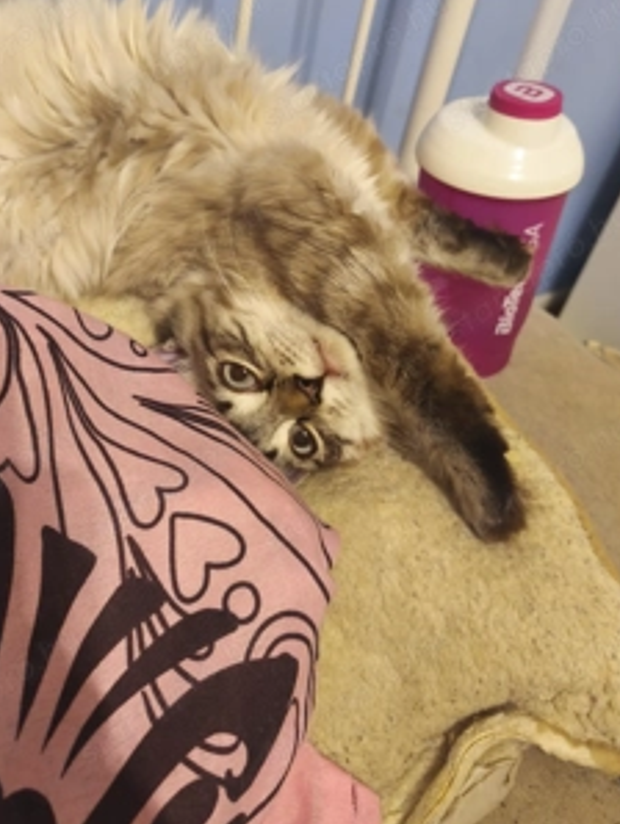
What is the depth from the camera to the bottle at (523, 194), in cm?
47.4
